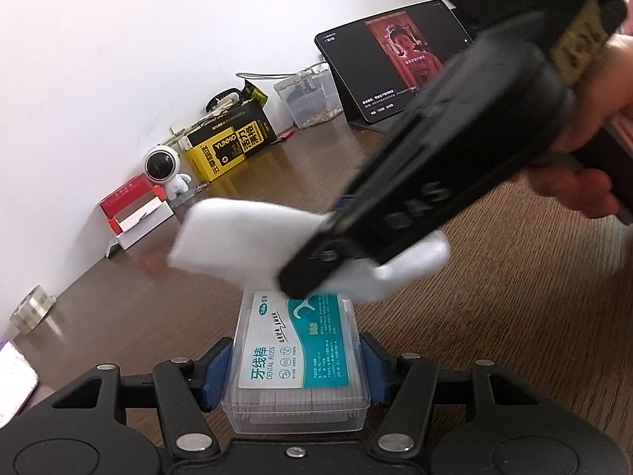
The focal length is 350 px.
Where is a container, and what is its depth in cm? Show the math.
Position in the image: (296, 370)
Endpoints: (230, 362), (363, 362)
Size in pixels = 363 - 230 = 133 px
Real size ~ 4.8 cm
Depth = focal length * real size / size in pixels = 350 * 4.8 / 133 = 12.6 cm
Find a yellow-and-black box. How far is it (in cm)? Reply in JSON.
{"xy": [217, 146], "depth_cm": 73.7}
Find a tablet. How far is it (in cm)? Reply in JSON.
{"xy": [385, 56], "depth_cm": 54.4}
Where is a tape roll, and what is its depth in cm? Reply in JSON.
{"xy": [30, 312], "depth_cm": 53.7}
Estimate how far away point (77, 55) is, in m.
0.57
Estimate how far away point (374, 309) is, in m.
0.20
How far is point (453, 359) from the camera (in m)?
0.14
